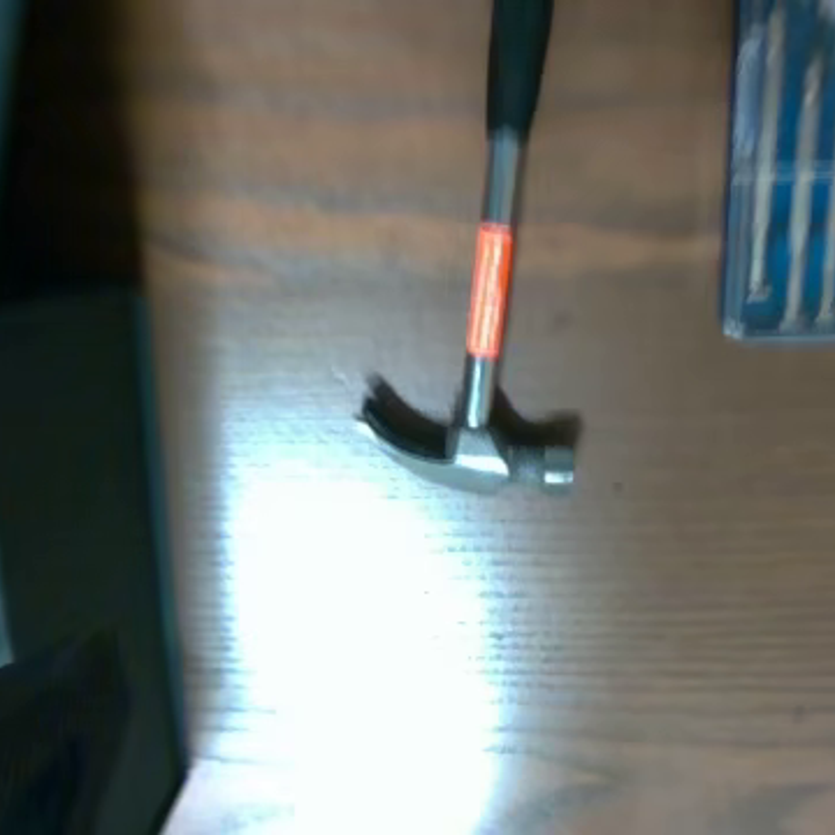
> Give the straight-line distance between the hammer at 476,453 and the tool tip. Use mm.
roughly 130 millimetres
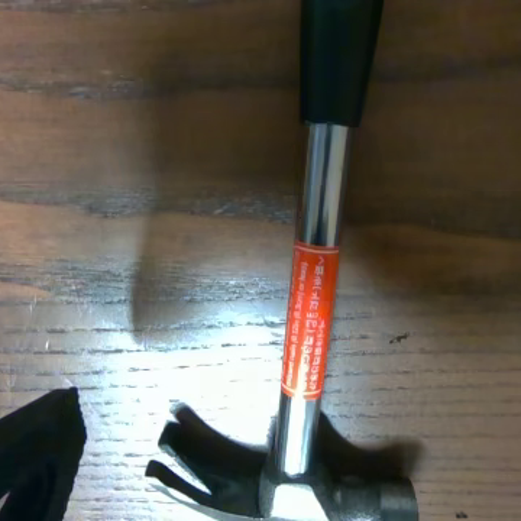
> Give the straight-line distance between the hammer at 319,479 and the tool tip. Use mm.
roughly 27 millimetres
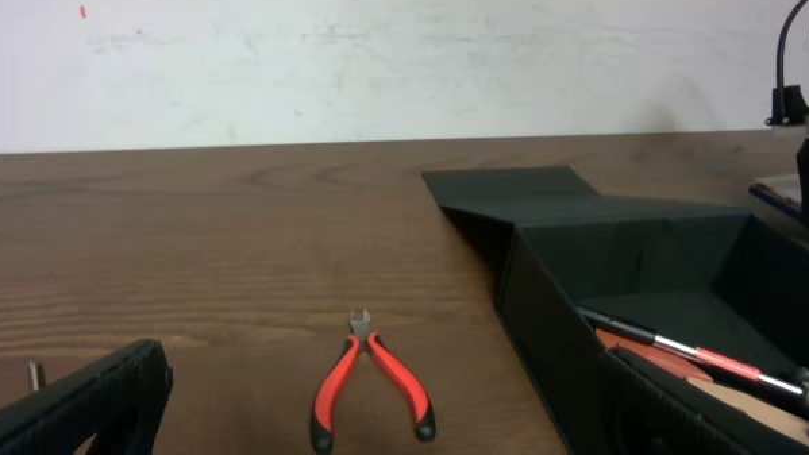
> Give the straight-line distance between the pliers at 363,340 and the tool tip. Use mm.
roughly 228 millimetres
